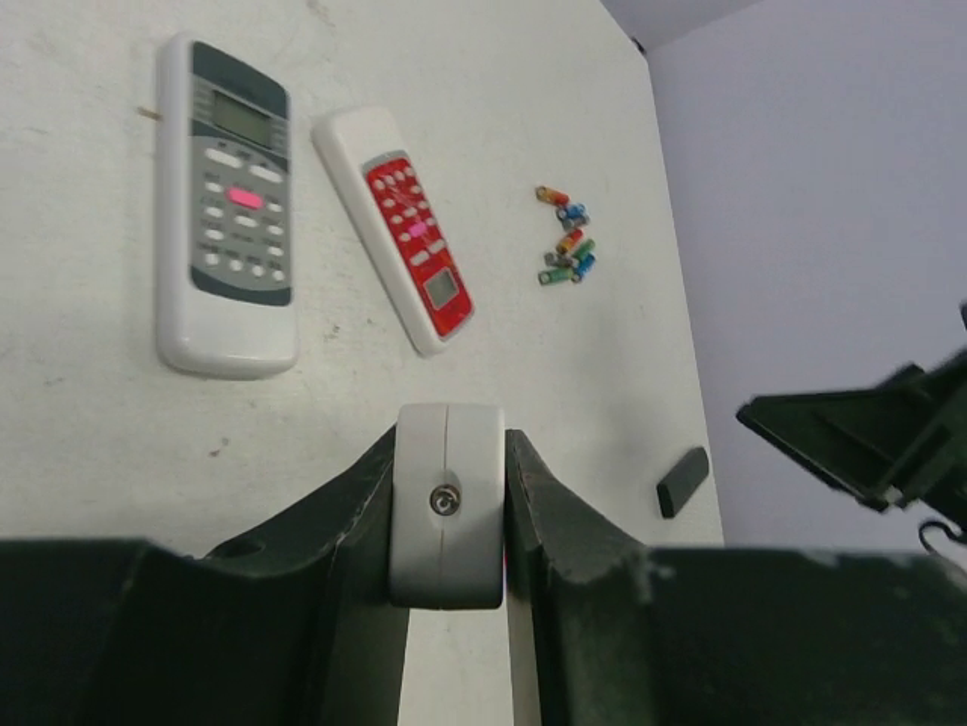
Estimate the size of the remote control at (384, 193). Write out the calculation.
Real size ~ 12.8 cm
Edge pixels: (344, 110), (453, 336)
Apparent size = sqrt((453 - 344)**2 + (336 - 110)**2) = 251 px
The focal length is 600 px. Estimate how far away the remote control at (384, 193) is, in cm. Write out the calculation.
Depth = focal length * real size / apparent size = 600 * 12.8 / 251 = 30.6 cm
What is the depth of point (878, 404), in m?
0.328
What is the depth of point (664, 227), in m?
0.768
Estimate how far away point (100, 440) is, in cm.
19.5
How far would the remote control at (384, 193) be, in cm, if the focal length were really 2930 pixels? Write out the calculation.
Depth = focal length * real size / apparent size = 2930 * 12.8 / 251 = 149.4 cm
